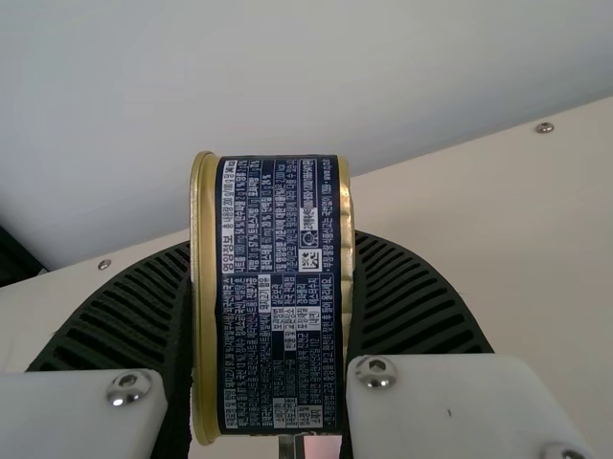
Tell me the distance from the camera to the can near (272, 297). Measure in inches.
4.0 inches
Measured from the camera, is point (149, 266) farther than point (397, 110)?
Nope
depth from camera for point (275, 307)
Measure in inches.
4.0 inches
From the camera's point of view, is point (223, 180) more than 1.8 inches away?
Yep
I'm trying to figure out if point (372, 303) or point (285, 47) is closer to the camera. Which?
Point (372, 303)
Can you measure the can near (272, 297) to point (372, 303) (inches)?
1.1 inches
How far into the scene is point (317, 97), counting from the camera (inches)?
14.0 inches
